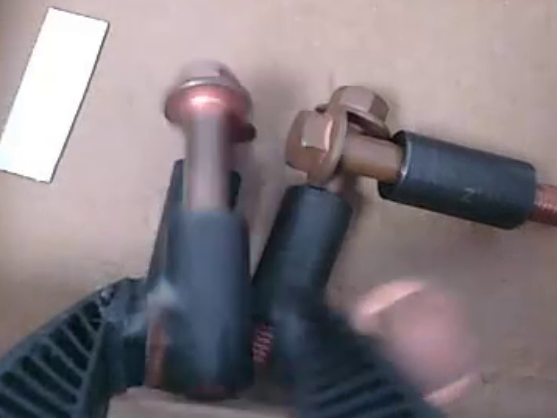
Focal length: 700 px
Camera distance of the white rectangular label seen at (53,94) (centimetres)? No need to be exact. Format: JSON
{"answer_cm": 19}
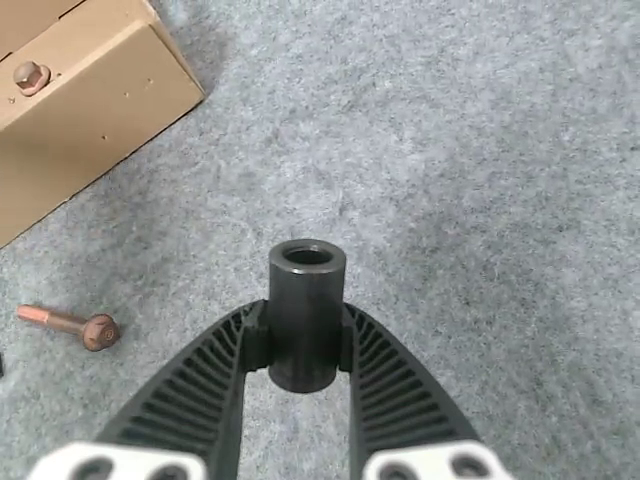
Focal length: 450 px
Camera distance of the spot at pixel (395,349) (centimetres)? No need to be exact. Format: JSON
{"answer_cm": 11}
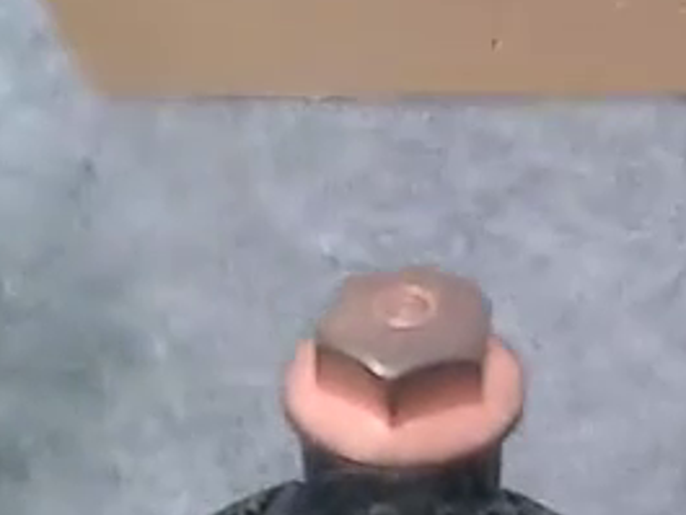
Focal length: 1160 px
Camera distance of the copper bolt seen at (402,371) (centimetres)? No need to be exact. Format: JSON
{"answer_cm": 11}
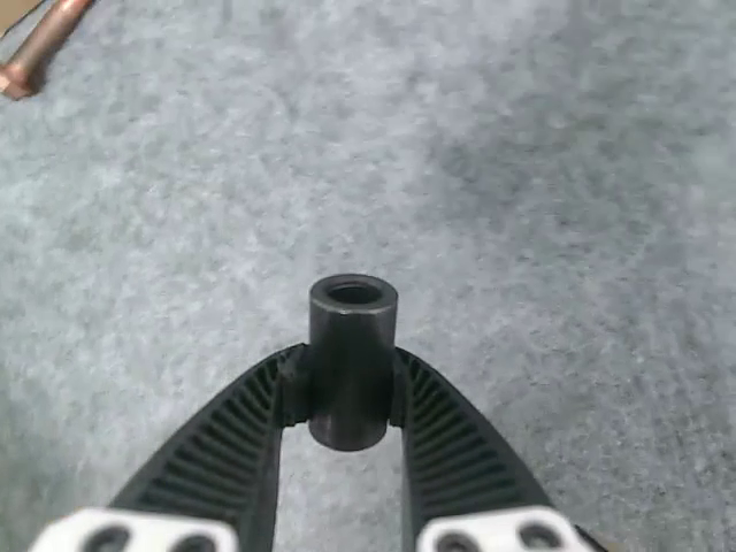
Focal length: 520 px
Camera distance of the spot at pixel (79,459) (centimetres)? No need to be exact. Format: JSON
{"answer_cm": 24}
